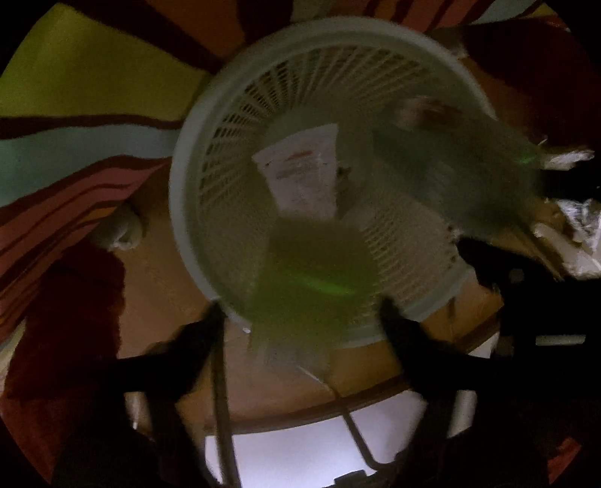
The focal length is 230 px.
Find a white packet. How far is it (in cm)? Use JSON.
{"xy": [301, 173], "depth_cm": 22.2}
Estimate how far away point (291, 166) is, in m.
0.217
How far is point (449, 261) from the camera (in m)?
0.191
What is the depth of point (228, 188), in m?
0.167
